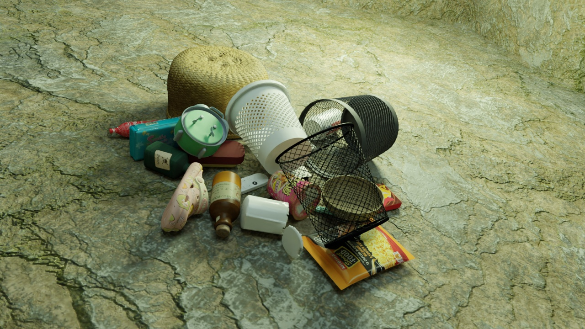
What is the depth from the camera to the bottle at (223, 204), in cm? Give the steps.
Edge pixels: (228, 170), (222, 238)
True size across the view ≈ 15.3 cm
Size in the image = √((228 - 222)² + (238 - 170)²) = 68 px
Focal length ≈ 420 px
Distance = focal length · true size / size in the image = 420 · 15.3 / 68 = 94.5 cm
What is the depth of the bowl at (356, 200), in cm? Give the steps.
Edge pixels: (322, 197), (382, 197)
True size across the view ≈ 14.8 cm
Size in the image = 382 - 322 = 60 px
Distance = focal length · true size / size in the image = 420 · 14.8 / 60 = 103.6 cm
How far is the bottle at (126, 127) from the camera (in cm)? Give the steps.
Edge pixels: (109, 132), (157, 120)
True size across the view ≈ 13.6 cm
Size in the image = √((157 - 109)² + (132 - 120)²) = 49 px
Distance = focal length · true size / size in the image = 420 · 13.6 / 49 = 116.6 cm
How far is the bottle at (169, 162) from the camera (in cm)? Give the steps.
Edge pixels: (144, 150), (187, 168)
True size across the view ≈ 11.5 cm
Size in the image = √((187 - 144)² + (168 - 150)²) = 47 px
Distance = focal length · true size / size in the image = 420 · 11.5 / 47 = 102.8 cm
